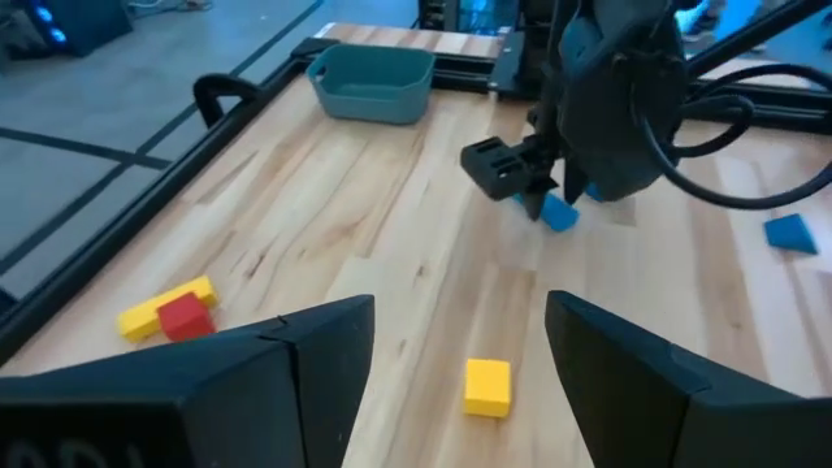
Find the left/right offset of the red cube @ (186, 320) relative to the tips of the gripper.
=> 0.196 metres left
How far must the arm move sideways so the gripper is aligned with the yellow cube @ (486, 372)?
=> 0.036 metres right
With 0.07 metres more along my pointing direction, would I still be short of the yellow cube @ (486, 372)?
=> yes
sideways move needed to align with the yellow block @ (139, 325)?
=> 0.242 metres left
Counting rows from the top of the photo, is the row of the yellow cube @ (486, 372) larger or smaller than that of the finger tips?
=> larger
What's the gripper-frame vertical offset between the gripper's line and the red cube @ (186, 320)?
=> 0.119 metres down
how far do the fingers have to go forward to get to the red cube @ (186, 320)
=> 0.192 metres
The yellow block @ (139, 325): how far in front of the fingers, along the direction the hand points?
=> 0.201 metres
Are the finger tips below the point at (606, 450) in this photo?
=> no
